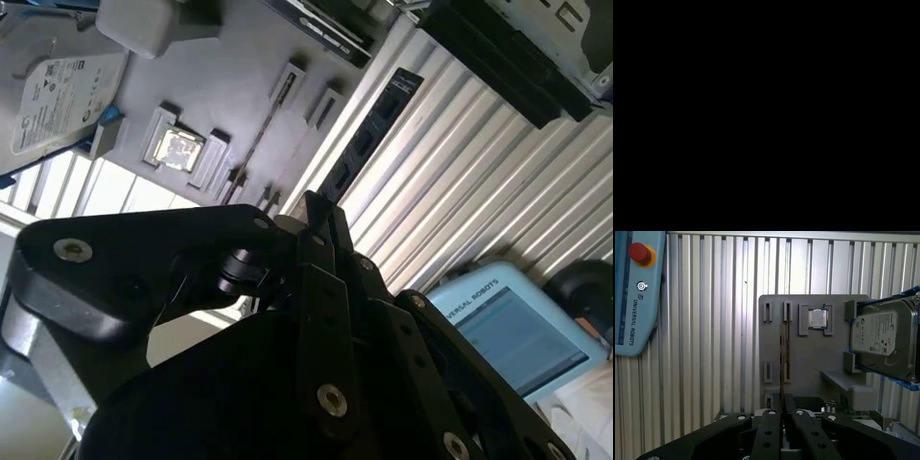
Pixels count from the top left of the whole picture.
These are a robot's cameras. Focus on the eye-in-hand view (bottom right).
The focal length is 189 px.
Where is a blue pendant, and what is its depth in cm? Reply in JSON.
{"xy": [636, 293], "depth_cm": 31.6}
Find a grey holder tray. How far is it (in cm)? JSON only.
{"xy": [815, 359], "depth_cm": 35.7}
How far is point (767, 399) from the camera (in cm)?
35.2
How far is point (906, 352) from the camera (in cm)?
21.9
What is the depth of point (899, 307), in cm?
22.8
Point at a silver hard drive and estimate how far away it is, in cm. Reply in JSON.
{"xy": [883, 339], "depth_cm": 25.7}
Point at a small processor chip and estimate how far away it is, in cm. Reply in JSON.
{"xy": [818, 318], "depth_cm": 34.1}
